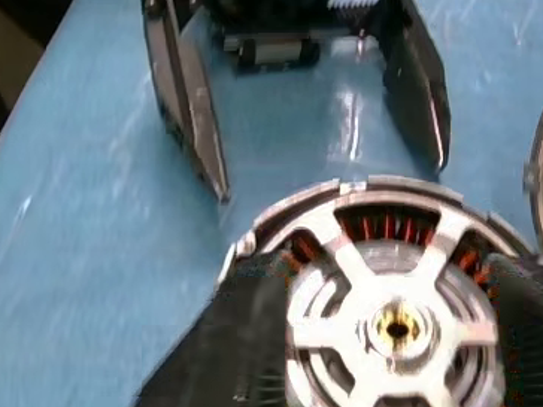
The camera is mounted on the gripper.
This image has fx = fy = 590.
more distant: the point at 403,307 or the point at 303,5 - the point at 303,5
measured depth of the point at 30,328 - 18 centimeters
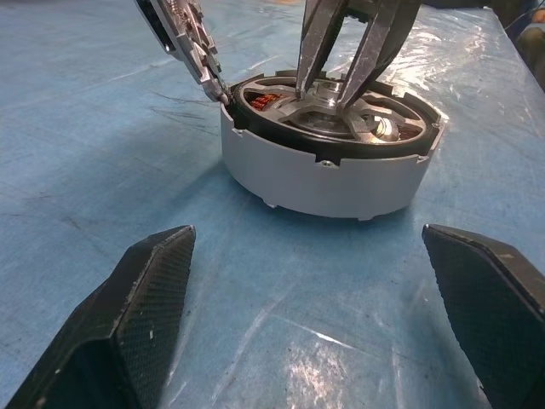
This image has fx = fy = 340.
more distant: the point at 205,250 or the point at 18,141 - the point at 18,141
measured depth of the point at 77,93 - 22 centimeters
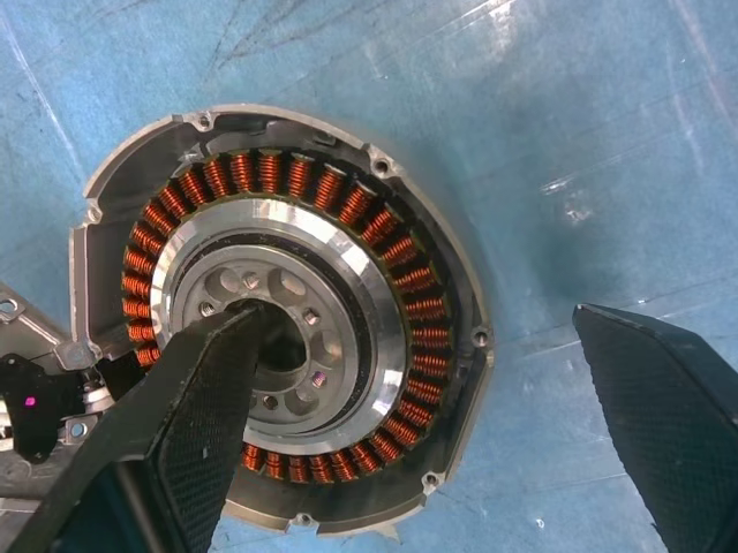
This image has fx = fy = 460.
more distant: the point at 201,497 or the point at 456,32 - the point at 456,32
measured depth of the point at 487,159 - 11 centimeters
